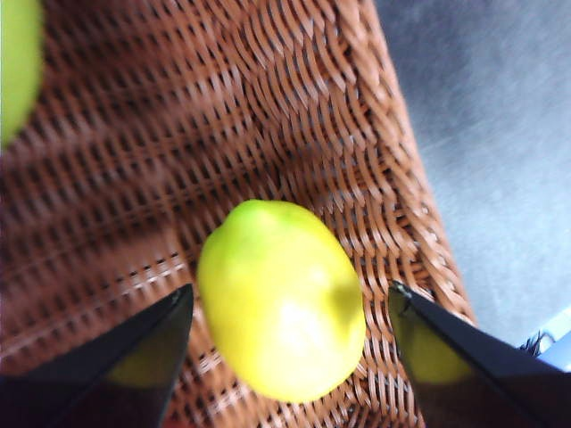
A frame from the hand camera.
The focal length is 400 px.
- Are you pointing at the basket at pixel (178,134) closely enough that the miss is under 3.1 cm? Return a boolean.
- false
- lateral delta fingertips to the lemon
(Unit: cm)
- left by 0.3 cm
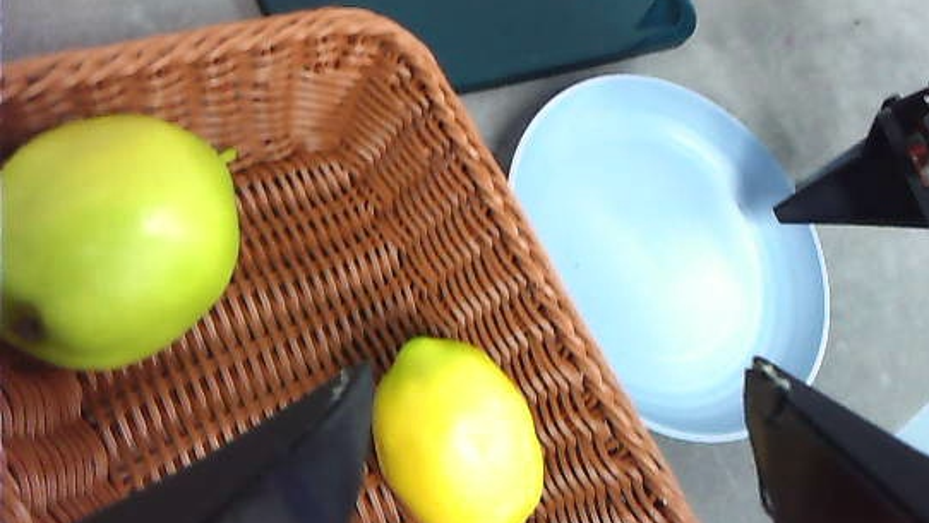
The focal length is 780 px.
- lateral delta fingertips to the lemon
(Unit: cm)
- left by 3.6 cm
